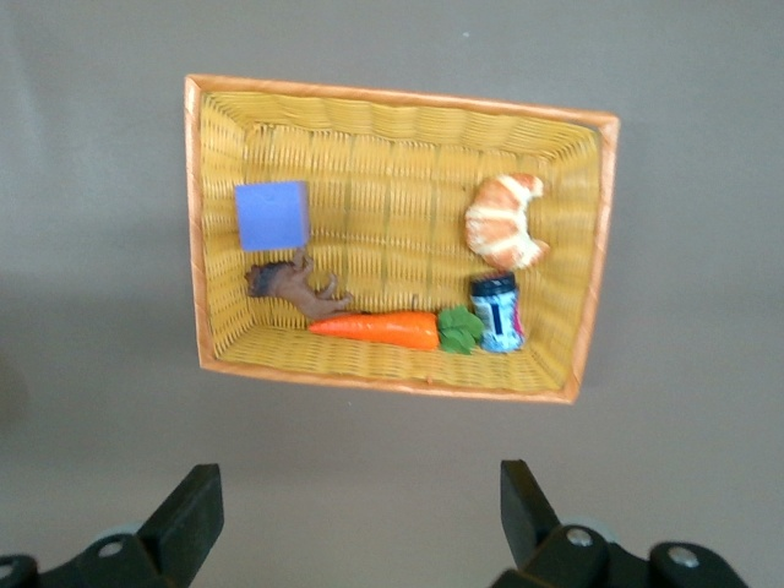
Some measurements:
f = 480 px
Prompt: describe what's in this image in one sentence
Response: A yellow wicker basket on a gray surface holds a blue block, a brown toy animal, a toy carrot, a croissant and a small blue container with a dark lid, with two black gripper fingers at the bottom edge.

Prompt: Determine how far the end effector tips are from the yellow wicker basket located at <392, 96>. In cm, please. Digits only.
Response: 34.7

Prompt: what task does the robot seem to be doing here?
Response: It looks like it's set up to pick items from or place items into a basket.

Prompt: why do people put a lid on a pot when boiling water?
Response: The lid traps heat so the water boils faster.

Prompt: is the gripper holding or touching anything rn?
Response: No, nothing.

